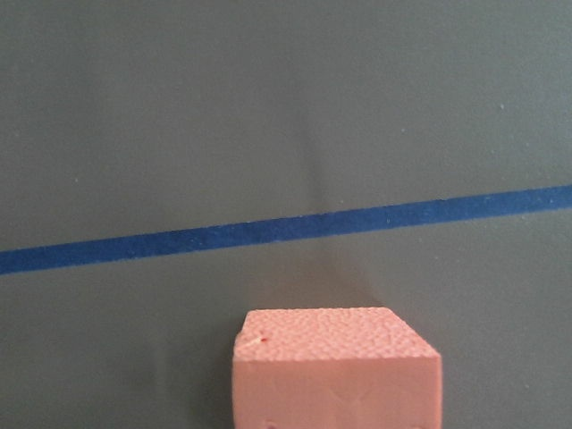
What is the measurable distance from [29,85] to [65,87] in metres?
0.015

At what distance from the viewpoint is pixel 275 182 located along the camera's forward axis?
0.573 feet

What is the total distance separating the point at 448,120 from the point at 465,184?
0.092 ft

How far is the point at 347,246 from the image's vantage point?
0.175m

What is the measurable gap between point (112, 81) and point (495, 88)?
0.530 feet

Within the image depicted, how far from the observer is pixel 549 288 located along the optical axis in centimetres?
17.5

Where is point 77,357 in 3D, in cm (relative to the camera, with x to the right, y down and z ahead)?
(-8.8, 5.9, 17.5)

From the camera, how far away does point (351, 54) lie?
6.87 inches

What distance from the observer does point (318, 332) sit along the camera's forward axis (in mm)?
140

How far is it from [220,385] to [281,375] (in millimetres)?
71

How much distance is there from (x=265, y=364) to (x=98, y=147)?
11.8 cm

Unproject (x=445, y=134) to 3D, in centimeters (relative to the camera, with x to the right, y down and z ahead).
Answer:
(6.7, -3.4, 17.5)

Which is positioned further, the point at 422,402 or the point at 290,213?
the point at 290,213

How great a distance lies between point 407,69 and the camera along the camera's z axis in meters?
0.175

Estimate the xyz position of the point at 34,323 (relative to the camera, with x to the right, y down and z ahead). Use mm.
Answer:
(-106, 45, 175)

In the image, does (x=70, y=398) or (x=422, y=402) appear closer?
(x=422, y=402)

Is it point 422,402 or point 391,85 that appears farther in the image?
point 391,85

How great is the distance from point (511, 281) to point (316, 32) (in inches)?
5.26

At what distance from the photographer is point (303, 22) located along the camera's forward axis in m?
0.174

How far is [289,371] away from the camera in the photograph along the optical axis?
115mm

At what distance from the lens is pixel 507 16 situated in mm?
175
